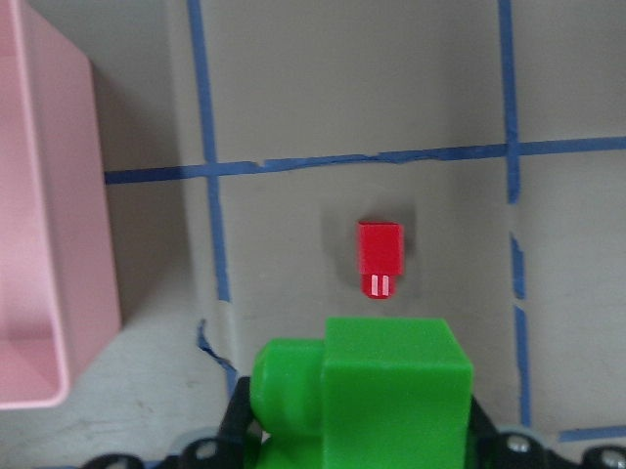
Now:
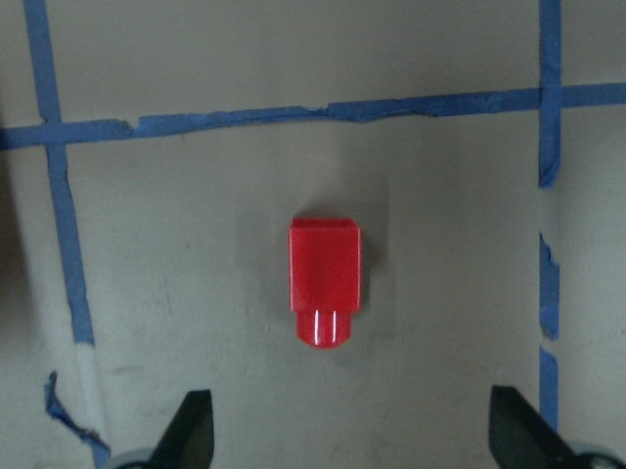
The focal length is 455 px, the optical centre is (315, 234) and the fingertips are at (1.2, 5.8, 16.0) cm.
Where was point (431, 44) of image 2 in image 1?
[440, 117]
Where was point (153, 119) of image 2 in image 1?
[272, 161]
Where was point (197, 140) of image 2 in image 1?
[298, 174]
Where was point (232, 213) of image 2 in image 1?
[319, 218]
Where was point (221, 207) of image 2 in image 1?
[312, 215]
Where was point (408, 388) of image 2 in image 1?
[430, 330]
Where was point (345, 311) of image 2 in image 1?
[391, 276]
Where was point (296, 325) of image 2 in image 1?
[361, 284]
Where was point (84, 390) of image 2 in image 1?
[222, 331]
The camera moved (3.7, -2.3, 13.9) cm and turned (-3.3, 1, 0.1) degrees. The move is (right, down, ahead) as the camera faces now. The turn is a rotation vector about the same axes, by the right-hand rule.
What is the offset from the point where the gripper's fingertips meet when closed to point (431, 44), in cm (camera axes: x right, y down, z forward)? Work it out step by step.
Same point in image 1: (440, 117)
Lens distortion: small
Corrected for the turn = (440, 117) rotated by (3.3, -1, -0.1) degrees = (433, 89)
Shift in y = 89 - 44 = 45 px
Pixels from centre = 89 - 234 = -145 px
Depth = (focal length · move down - pixels from centre · move ahead) / shift = (455 · (-2.3) - (-145) · 13.9) / 45 = (-1046.5 - (-2015.5)) / 45 = 969 / 45 = 21.5 cm
Right of the camera = (x - centre x) · depth / focal length = (431 - 315) · 21.5 / 455 = 5.5 cm
Down from the camera = (y - centre y) · depth / focal length = (44 - 234) · 21.5 / 455 = -9.0 cm
Offset = (right, down, depth) - fingertips = (5.5, -9.0, 21.5) - (1.2, 5.8, 16.0) = (4.3, -14.8, 5.5) cm
Between the fingers? no
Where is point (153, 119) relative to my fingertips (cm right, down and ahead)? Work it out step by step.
Same point in image 1: (272, 161)
Lens distortion: small
Corrected for the turn = (272, 161) rotated by (3.3, -1, -0.1) degrees = (263, 134)
Shift in x = 263 - 153 = 110 px
Pixels from centre = 263 - 315 = -52 px
Depth = (focal length · move right - pixels from centre · move ahead) / shift = (455 · 3.7 - (-52) · 13.9) / 110 = (1683.5 - (-722.8)) / 110 = 2406.3 / 110 = 21.9 cm
Right of the camera = (x - centre x) · depth / focal length = (153 - 315) · 21.9 / 455 = -7.8 cm
Down from the camera = (y - centre y) · depth / focal length = (119 - 234) · 21.9 / 455 = -5.5 cm
Offset = (right, down, depth) - fingertips = (-7.8, -5.5, 21.9) - (1.2, 5.8, 16.0) = (-9.0, -11.3, 5.9) cm
Between the fingers? no
